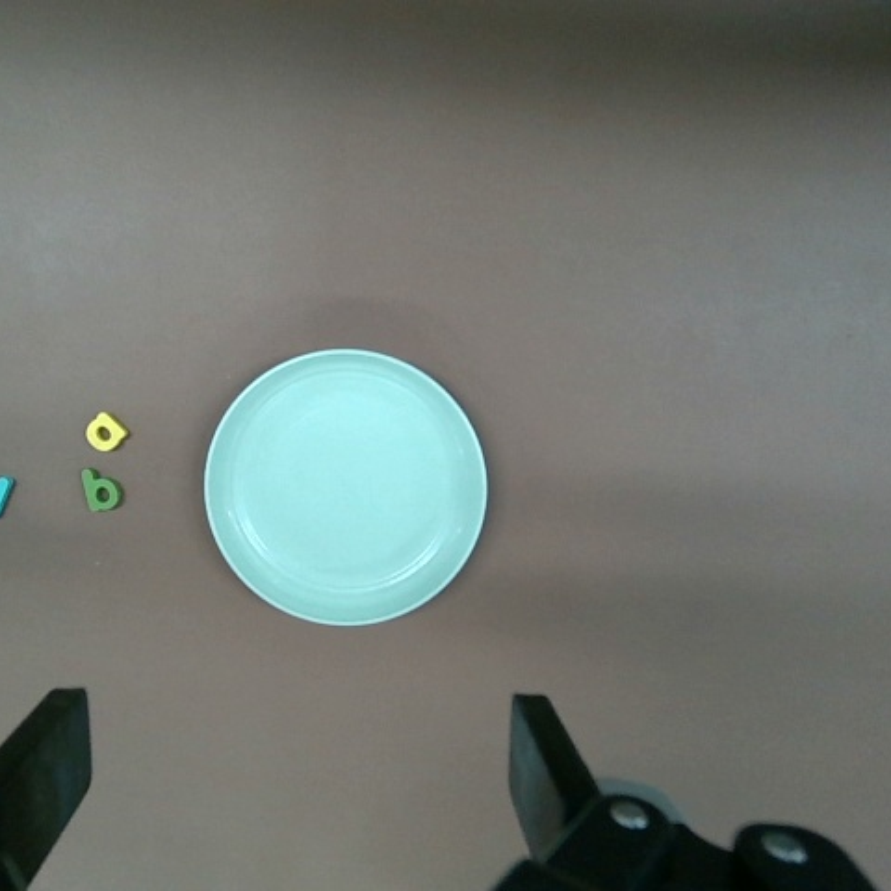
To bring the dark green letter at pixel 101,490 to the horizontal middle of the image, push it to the right.
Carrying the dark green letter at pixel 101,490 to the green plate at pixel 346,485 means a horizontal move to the right in the frame.
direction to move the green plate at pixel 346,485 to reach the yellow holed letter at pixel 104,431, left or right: left
